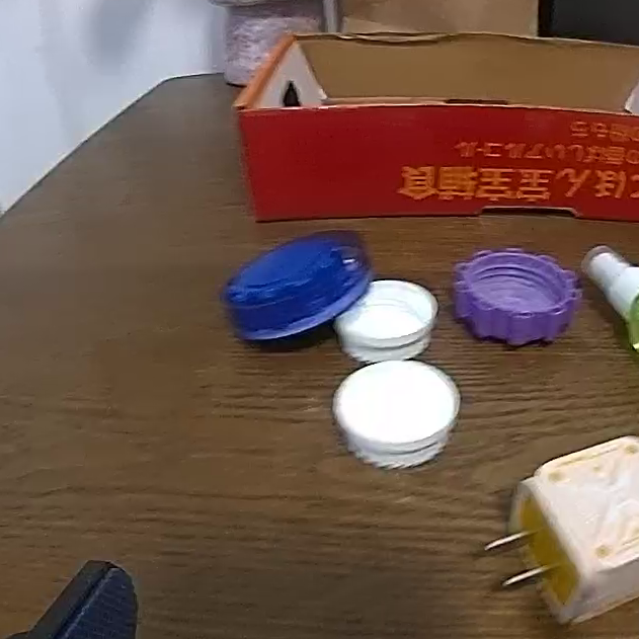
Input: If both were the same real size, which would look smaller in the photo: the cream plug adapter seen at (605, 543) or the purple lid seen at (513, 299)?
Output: The purple lid
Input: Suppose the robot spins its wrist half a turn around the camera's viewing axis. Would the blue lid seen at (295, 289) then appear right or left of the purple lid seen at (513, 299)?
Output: Right
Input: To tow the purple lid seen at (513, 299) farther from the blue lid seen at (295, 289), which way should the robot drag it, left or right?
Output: Right
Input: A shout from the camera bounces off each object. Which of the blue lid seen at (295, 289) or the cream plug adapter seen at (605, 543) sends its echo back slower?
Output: The blue lid
